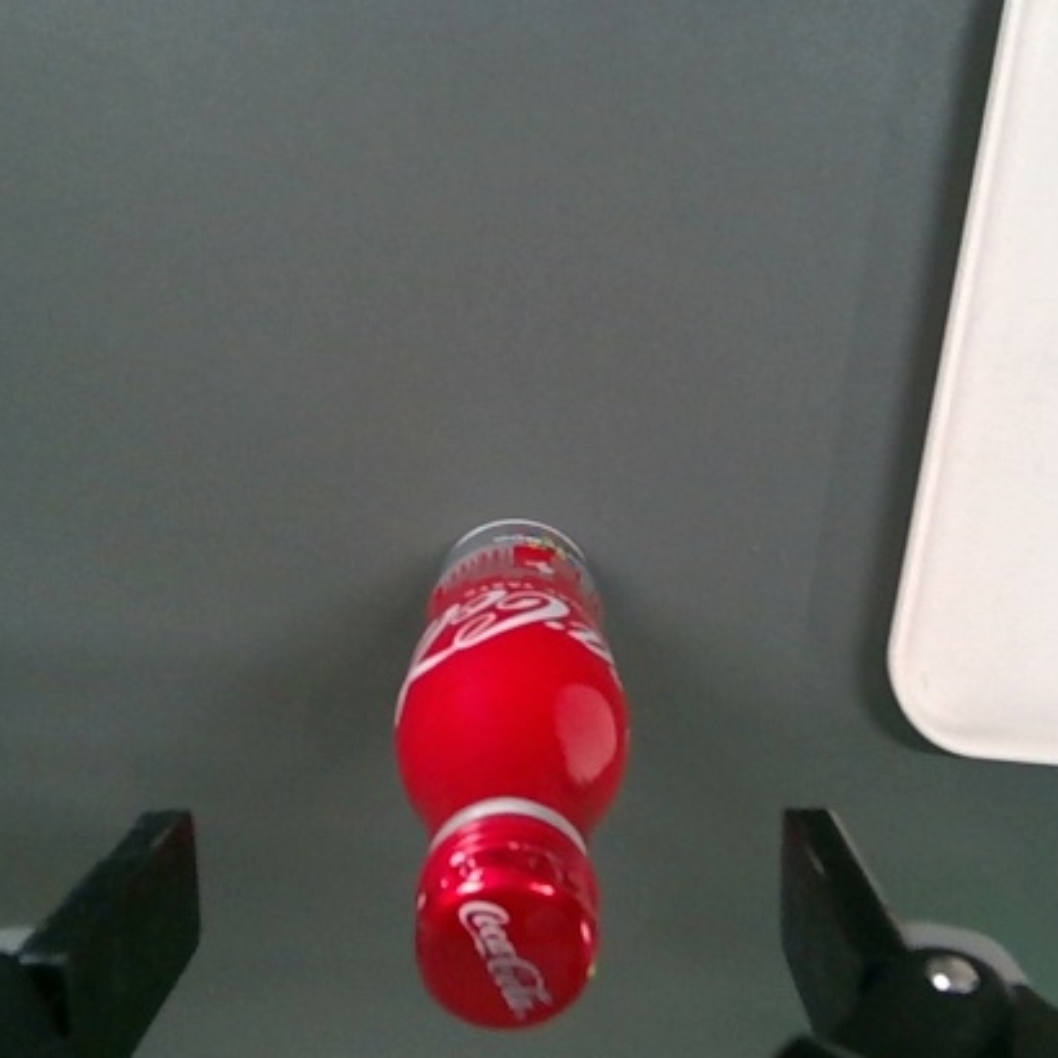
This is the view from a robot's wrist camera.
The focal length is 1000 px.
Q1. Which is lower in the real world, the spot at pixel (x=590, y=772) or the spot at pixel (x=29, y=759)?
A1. spot at pixel (x=29, y=759)

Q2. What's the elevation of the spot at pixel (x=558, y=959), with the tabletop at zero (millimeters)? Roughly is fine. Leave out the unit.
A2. 168

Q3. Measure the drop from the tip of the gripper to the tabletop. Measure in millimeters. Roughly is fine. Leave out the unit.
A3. 167

